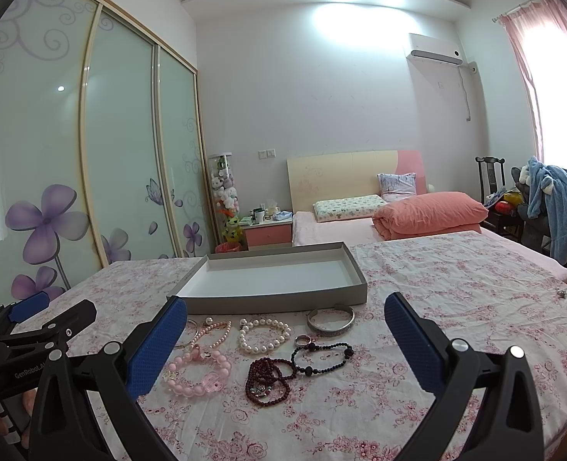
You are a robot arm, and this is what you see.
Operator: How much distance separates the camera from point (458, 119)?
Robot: approx. 2.10 metres
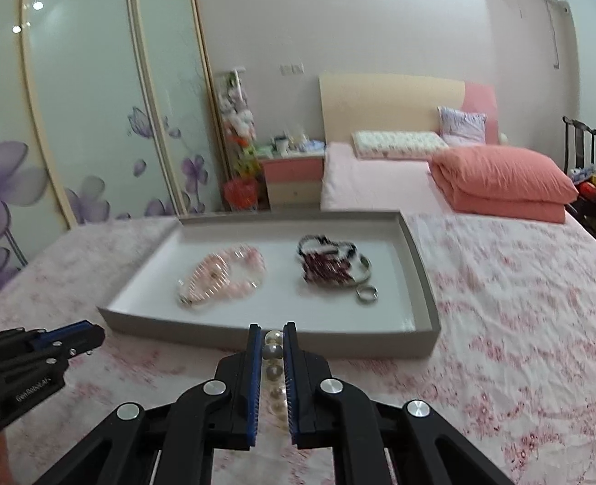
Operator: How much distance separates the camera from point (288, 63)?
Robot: approx. 1.90 metres
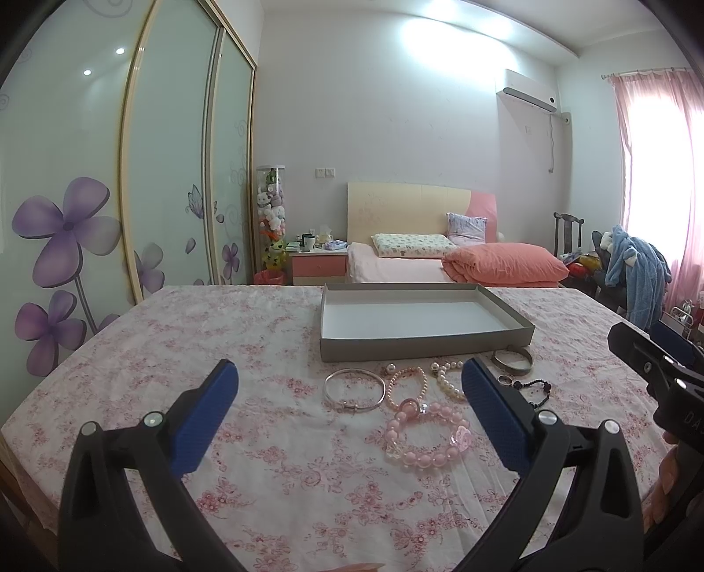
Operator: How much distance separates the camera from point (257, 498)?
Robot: approx. 0.15 metres
